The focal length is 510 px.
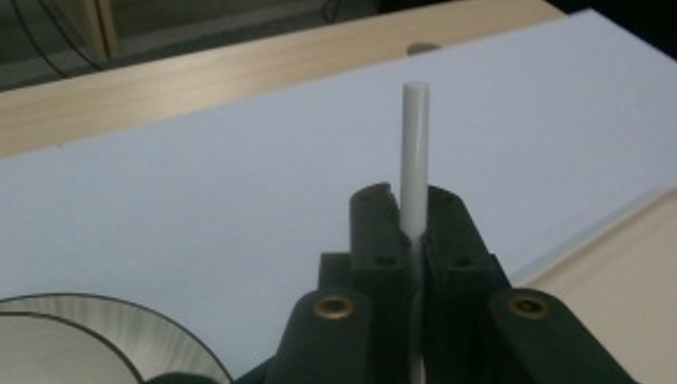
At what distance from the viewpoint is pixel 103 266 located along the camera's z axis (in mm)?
279

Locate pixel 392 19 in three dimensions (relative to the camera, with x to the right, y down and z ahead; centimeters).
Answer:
(6.0, -19.2, 56.2)

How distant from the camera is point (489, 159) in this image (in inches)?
15.28

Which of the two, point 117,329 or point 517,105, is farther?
point 517,105

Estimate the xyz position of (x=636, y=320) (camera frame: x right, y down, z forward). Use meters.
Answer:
(0.182, 0.078, 0.300)

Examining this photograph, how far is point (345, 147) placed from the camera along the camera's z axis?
374mm

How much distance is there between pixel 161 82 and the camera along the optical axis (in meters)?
0.429

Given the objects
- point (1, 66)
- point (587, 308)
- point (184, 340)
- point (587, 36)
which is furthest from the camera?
point (1, 66)

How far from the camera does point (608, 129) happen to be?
0.440m

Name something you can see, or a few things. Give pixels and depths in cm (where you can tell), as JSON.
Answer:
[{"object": "saucer", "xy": [122, 324], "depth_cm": 23.3}, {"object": "thin white stick", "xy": [415, 145]}]

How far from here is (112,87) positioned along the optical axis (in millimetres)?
416

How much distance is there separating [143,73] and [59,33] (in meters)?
1.248

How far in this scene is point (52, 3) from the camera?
1.380m

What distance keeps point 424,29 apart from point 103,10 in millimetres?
1172

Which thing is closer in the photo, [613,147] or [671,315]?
[671,315]

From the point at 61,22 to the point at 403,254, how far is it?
1628 mm

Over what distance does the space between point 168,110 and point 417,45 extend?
26.8 centimetres

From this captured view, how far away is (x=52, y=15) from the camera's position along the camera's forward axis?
141.4 cm
